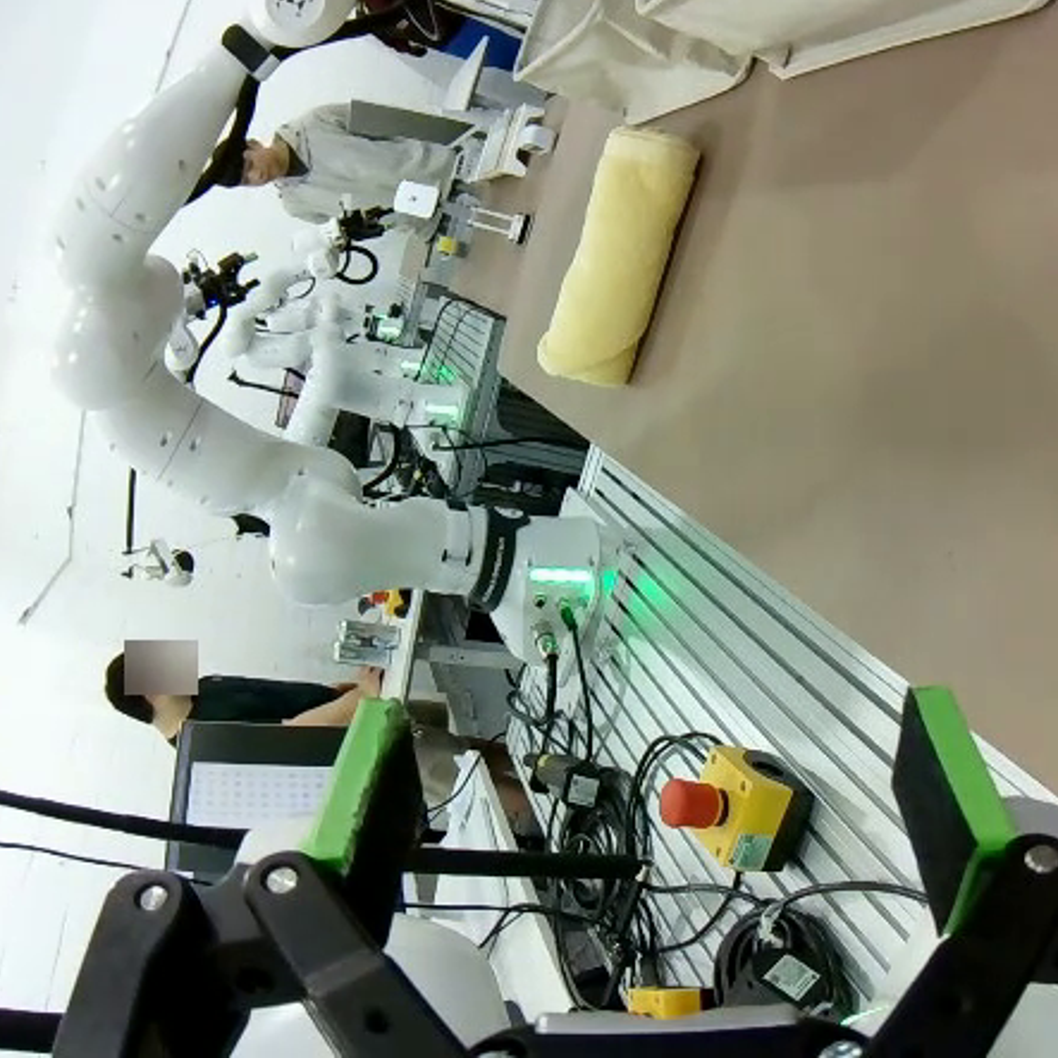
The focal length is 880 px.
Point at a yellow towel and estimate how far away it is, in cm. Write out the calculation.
Location: (643, 180)
Edges: (579, 378), (660, 133)
Span in the image = √((660 − 579)² + (378 − 133)²) = 258 px
True span ≈ 20.6 cm
Depth = focal length × true span ÷ span in the image = 880 × 20.6 ÷ 258 = 70.3 cm
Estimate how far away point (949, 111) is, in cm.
40.6
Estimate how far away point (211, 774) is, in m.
1.138
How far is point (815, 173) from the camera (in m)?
0.514
